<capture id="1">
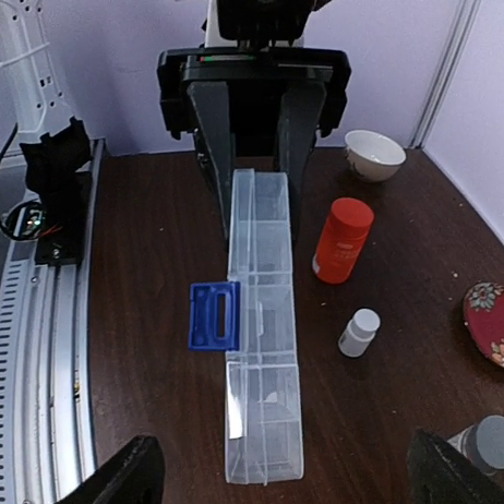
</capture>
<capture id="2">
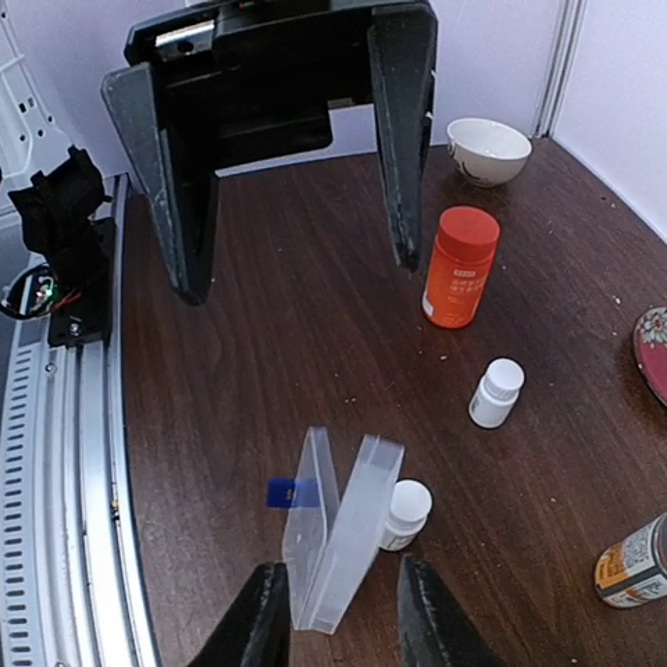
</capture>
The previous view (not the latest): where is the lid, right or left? Right.
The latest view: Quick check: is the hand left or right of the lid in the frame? Left.
